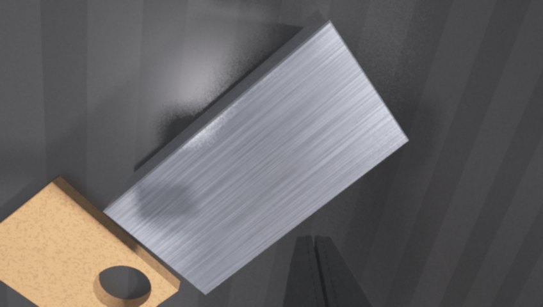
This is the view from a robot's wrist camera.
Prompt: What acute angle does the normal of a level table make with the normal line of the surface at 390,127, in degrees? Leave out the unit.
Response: 0

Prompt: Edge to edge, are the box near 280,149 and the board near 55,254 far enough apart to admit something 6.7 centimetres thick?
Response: No.

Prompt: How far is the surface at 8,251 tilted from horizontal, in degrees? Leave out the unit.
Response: 0

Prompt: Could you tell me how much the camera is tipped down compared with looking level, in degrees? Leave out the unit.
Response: 70

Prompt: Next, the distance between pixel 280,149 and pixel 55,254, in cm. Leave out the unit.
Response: 14.7

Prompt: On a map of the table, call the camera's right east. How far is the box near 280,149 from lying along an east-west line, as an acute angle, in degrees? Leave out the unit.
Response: 39

